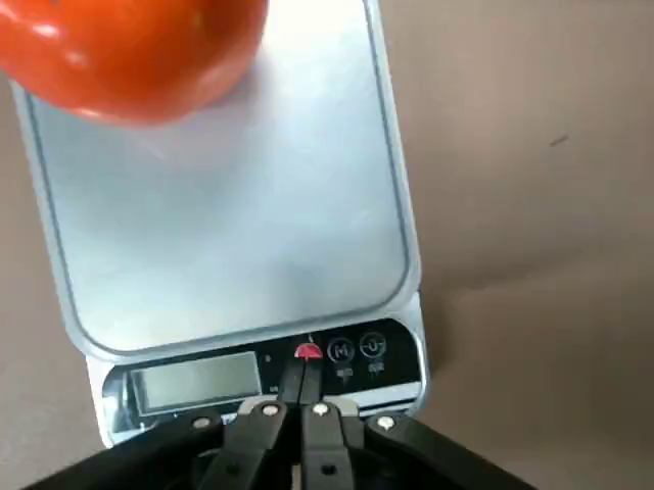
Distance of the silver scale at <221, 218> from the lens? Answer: ~15.8cm.
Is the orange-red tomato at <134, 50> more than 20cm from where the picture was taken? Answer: No.
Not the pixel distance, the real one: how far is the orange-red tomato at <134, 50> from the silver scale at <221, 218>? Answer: ~7.0cm.
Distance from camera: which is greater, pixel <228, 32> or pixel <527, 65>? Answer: Pixel <527, 65>.
